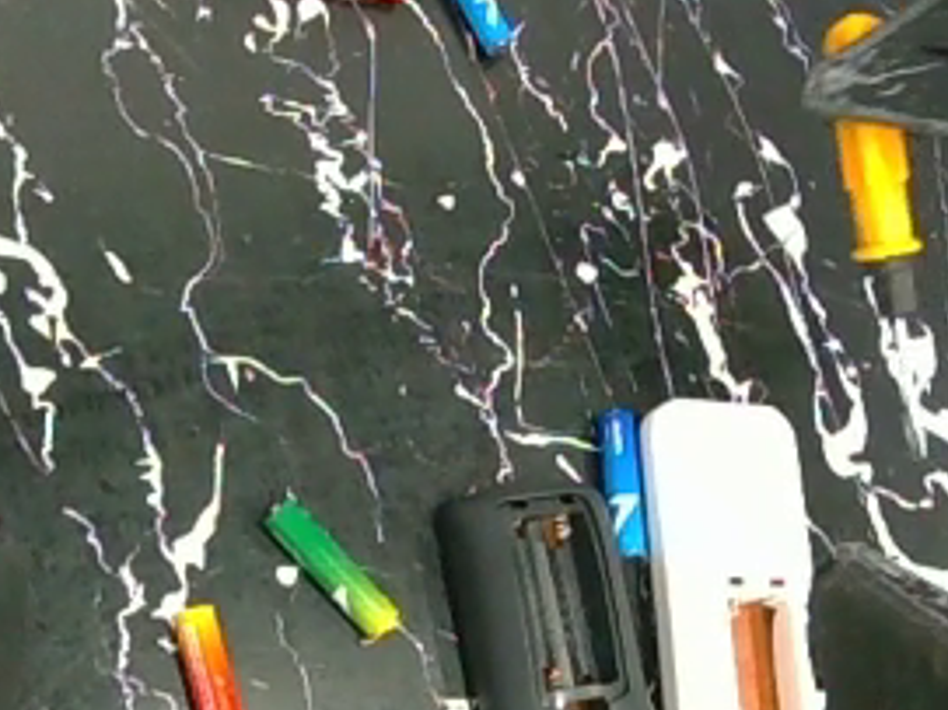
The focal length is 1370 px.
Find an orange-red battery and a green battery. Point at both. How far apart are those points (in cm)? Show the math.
Orange-red battery: pixel (215, 690), depth ≈ 33.6 cm
Green battery: pixel (337, 568), depth ≈ 35.6 cm
Difference across the image ≈ 4.0 cm
Depth difference = 35.6 − 33.6 = 2.0 cm
Straight-line distance = √(difference across the image² + depth difference²) = √(4.0² + 2.0²) = 4.5 cm
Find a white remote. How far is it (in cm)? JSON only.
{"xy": [743, 680], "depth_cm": 37.6}
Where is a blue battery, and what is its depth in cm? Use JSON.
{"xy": [620, 480], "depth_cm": 39.4}
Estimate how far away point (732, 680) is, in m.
0.37
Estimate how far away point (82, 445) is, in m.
0.35
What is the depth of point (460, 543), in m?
0.37
